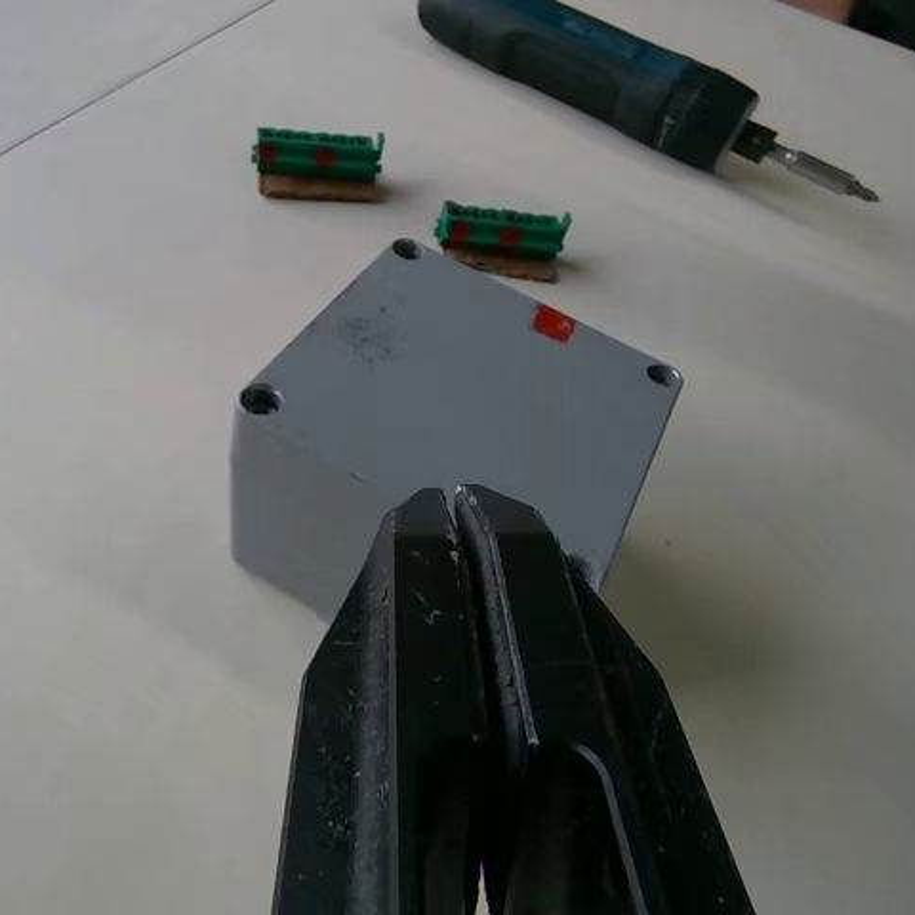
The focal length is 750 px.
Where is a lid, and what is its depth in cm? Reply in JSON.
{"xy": [462, 363], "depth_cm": 15.9}
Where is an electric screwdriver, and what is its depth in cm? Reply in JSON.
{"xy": [607, 75], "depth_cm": 33.2}
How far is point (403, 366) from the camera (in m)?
0.155
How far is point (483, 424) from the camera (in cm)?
14.8
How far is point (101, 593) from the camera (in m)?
0.163
